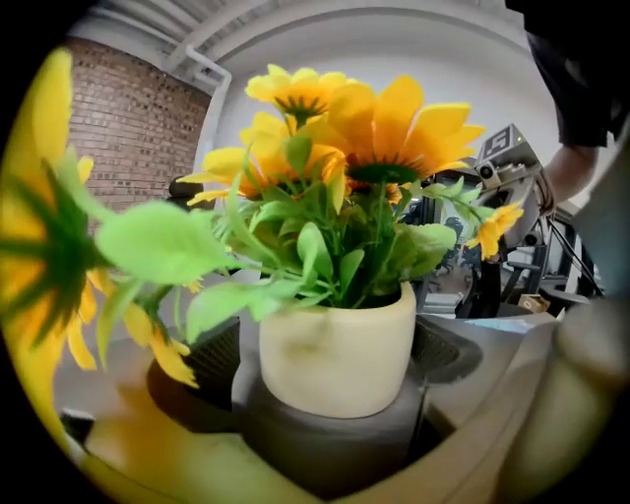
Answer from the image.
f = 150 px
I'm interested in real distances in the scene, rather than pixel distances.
est. distance the point at column 419, row 212 to the point at column 420, row 201 ... 8.7 cm
distance from the point at column 236, row 127 to the point at column 421, row 283 ... 211.8 cm
the point at column 420, row 201 camera range ... 103.6 cm
